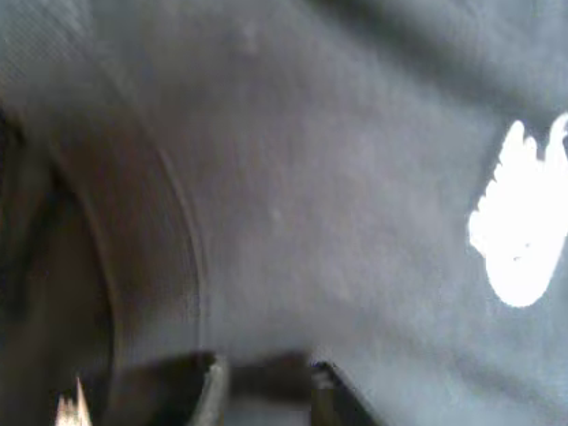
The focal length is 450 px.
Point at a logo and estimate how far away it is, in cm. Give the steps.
Pixel: (523, 213)
Edge pixels: (493, 290), (563, 114)
Apparent span = sqrt((563 - 493)**2 + (290 - 114)**2) = 189 px
Physical span ~ 4.8 cm
Depth = focal length * physical span / apparent span = 450 * 4.8 / 189 = 11.4 cm
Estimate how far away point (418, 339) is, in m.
0.113
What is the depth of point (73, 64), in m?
0.089
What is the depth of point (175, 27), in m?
0.092
